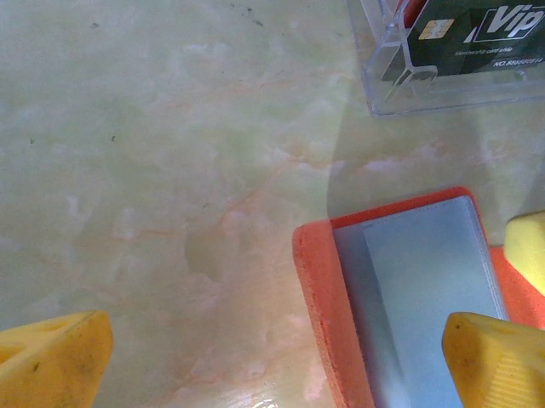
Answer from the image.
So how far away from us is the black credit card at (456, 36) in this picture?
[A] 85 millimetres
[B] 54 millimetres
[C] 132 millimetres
[C]
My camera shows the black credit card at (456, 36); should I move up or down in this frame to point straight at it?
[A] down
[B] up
[B]
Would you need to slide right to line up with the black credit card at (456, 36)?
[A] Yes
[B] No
[A]
